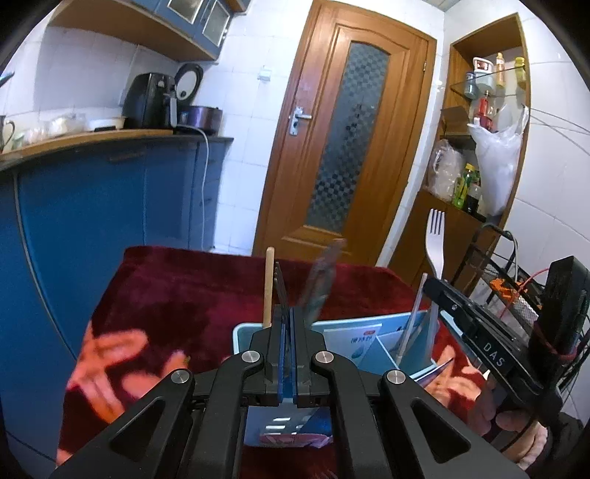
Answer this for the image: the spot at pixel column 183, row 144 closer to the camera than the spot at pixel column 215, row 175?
yes

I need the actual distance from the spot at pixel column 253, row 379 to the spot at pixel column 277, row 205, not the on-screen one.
approximately 137.3 centimeters

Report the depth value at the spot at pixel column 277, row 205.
approximately 140.0 centimeters

